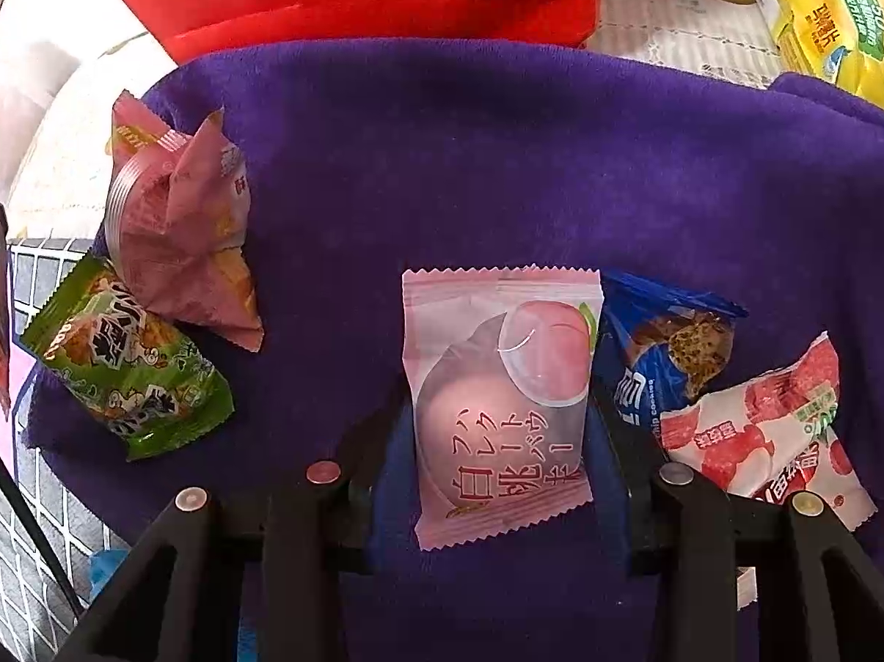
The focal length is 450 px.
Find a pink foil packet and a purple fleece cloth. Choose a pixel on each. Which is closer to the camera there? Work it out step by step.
Pink foil packet: at (497, 357), depth ≈ 10.4 cm
Purple fleece cloth: at (390, 158), depth ≈ 16.8 cm
Comparison: 10.4 < 16.8
Answer: pink foil packet
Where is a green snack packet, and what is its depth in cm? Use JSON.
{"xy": [133, 370], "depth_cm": 11.2}
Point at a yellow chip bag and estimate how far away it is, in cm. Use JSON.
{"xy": [843, 26], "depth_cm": 13.3}
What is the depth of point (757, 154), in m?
0.141
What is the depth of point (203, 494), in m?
0.063
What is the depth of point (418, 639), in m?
0.107
